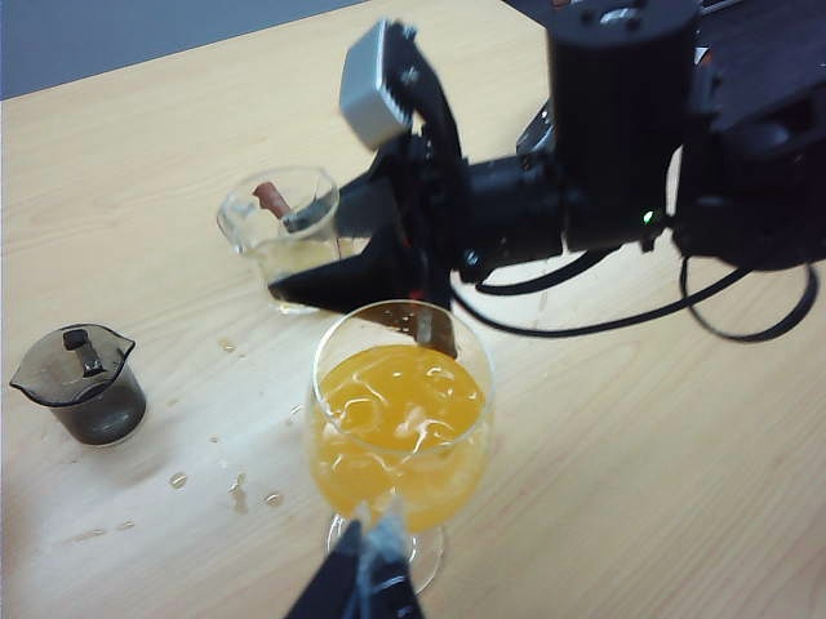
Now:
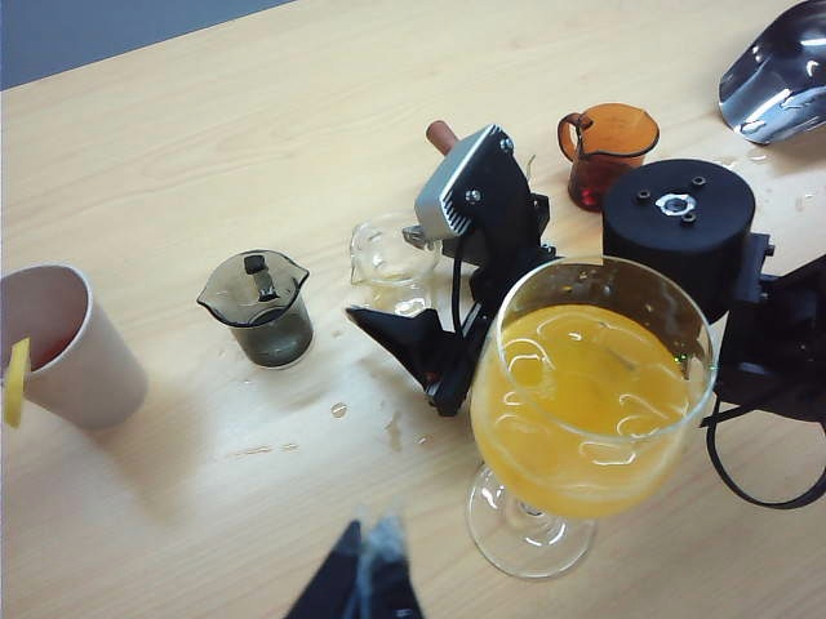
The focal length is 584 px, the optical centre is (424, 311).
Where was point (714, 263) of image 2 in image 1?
moved
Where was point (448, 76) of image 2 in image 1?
[277, 142]
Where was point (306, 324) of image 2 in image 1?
[137, 395]
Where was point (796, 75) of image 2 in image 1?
hidden
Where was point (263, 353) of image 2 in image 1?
[92, 432]
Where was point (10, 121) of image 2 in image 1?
out of view
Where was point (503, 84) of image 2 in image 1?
[330, 148]
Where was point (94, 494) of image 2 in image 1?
out of view
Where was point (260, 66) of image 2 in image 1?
[77, 134]
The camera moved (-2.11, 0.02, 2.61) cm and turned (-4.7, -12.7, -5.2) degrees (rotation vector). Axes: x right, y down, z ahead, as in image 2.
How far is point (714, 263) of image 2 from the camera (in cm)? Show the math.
Match in image 1: it moved, so can't triangulate
Estimated depth ≈ 25.7 cm
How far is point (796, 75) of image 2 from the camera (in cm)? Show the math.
Match in image 1: hidden, so can't triangulate
Estimated depth ≈ 50.7 cm
